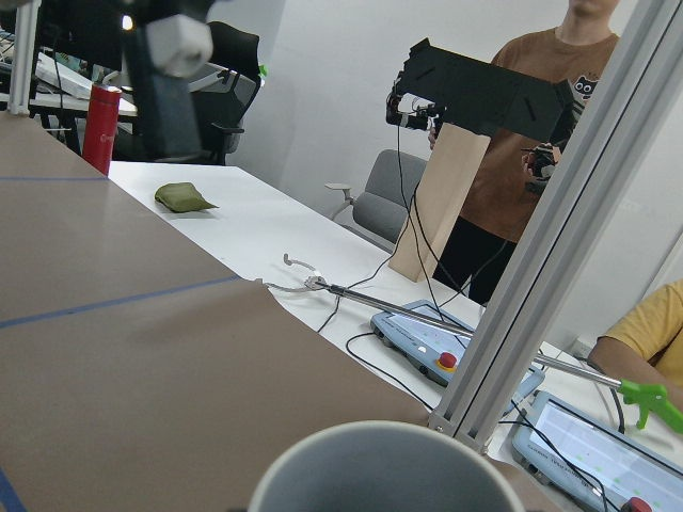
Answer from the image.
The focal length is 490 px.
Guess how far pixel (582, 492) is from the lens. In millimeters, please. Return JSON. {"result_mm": 673}
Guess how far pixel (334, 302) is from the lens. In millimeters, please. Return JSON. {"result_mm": 1025}
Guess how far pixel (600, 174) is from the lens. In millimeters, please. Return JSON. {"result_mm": 436}
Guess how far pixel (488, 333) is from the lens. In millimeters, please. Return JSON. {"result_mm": 516}
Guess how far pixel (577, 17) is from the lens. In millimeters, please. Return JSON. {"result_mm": 1490}
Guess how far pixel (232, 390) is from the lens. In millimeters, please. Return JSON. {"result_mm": 530}
